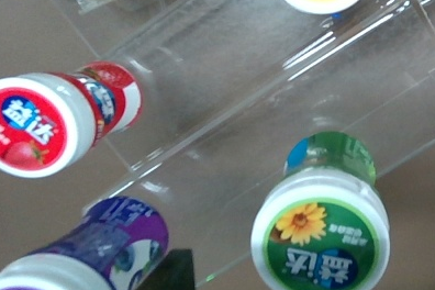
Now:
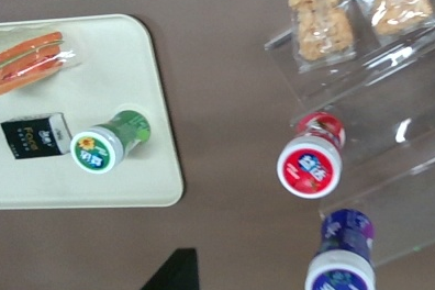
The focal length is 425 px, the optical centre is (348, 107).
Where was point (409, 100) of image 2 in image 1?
[264, 59]
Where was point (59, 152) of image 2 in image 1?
out of view
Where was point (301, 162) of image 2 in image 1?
[8, 112]
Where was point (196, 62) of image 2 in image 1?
out of view
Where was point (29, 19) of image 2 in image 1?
out of view
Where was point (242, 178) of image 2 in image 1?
[53, 193]
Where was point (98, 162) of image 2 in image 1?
out of view
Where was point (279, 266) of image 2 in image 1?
out of view
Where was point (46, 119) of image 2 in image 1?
out of view
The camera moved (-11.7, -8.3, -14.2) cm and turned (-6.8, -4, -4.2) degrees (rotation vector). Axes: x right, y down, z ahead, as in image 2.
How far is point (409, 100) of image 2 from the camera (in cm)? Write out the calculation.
Same point in image 1: (264, 59)
Lens distortion: small
Without the rotation = (264, 59) rotated by (6.8, 4, 4.2) degrees = (299, 3)
Shift in x = 299 - 409 = -110 px
Pixels from centre = 299 - 348 = -49 px
Depth = (focal length * move right - pixels from centre * move ahead) / shift = (425 * (-11.7) - (-49) * (-14.2)) / (-110) = (-4972.5 - 695.8) / (-110) = -5668.3 / (-110) = 51.5 cm
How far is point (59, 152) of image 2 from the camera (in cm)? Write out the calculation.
Same point in image 1: out of view, so can't triangulate
Depth ≈ 55.7 cm
